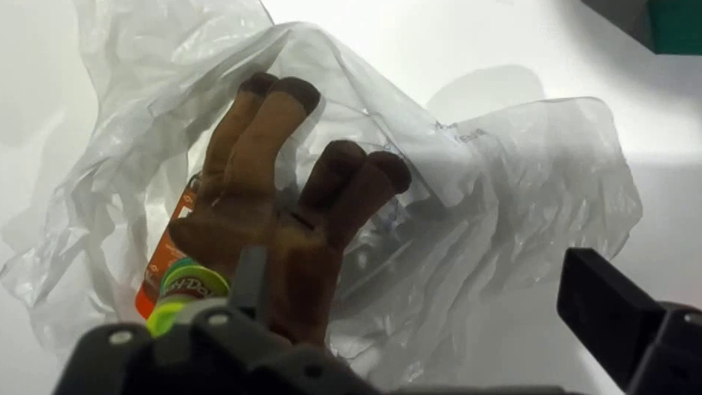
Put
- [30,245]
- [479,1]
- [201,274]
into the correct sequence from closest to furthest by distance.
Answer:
[201,274], [479,1], [30,245]

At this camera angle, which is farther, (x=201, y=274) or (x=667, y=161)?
(x=667, y=161)

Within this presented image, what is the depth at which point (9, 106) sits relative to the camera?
1.220ft

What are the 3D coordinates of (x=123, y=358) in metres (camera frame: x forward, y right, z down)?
(0.098, -0.042, 0.030)

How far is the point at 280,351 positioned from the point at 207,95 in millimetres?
263

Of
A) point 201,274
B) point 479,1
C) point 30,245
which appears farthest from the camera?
point 30,245

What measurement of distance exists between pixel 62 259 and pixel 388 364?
0.22 meters

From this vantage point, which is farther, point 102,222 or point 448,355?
point 448,355

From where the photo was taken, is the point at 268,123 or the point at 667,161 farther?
the point at 667,161

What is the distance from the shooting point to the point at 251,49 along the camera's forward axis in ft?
1.06

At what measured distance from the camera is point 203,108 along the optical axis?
1.112 feet

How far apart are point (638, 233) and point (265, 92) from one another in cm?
26.4

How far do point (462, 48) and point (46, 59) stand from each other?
0.28m

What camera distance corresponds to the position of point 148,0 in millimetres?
346

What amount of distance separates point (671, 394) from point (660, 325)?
0.04 meters

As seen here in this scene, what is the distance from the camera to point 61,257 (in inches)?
12.40

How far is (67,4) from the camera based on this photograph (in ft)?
1.15

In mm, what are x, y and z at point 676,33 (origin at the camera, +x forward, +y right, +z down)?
(317, 181, -92)

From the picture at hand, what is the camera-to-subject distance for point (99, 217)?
0.33 meters

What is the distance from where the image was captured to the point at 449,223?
1.161 feet

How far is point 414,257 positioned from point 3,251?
1.019 ft

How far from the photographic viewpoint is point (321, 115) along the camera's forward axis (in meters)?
0.35

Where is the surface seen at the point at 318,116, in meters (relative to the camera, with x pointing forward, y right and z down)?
(0.353, -0.021, -0.053)
